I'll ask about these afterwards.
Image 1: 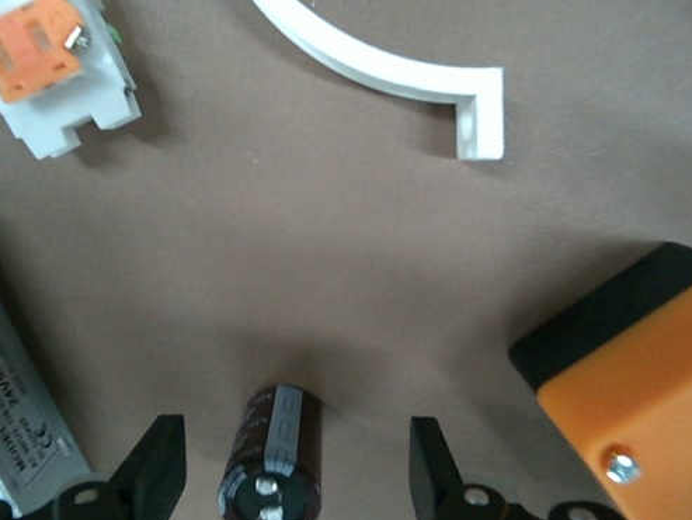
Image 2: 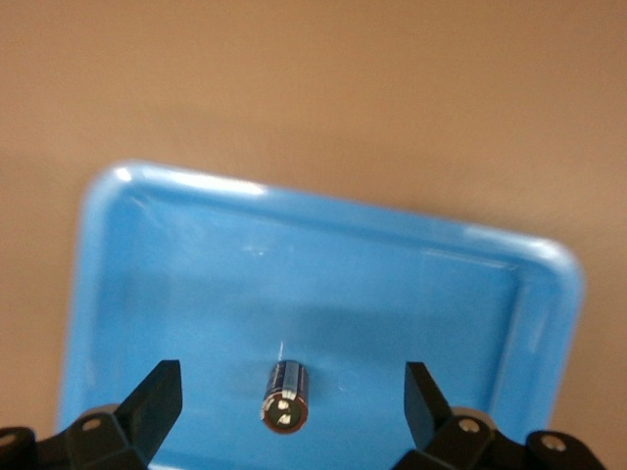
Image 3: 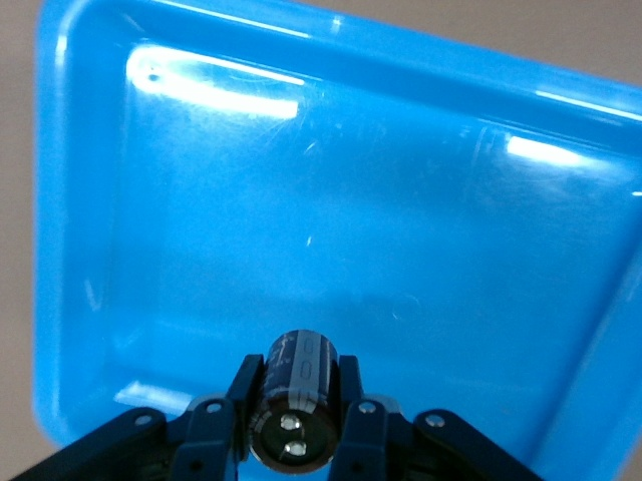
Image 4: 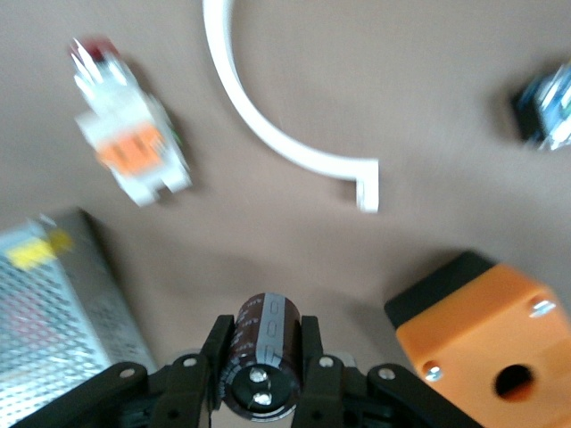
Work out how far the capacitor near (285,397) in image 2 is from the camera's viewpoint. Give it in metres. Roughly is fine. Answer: 0.23
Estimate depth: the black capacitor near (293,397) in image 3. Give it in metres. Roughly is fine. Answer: 0.12
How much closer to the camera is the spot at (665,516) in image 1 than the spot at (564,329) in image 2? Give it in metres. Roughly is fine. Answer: 0.11
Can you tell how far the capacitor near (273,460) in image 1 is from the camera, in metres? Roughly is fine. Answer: 0.15
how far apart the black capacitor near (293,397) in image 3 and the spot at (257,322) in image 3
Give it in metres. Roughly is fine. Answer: 0.11
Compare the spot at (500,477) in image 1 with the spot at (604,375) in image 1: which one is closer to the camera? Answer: spot at (604,375) in image 1
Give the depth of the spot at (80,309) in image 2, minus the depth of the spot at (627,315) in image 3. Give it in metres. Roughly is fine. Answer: 0.04
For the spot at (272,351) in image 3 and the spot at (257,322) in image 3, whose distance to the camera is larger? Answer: spot at (257,322) in image 3
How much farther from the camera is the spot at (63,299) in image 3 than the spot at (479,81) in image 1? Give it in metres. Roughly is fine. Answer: 0.06
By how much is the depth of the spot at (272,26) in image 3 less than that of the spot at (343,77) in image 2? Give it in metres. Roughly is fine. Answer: 0.10
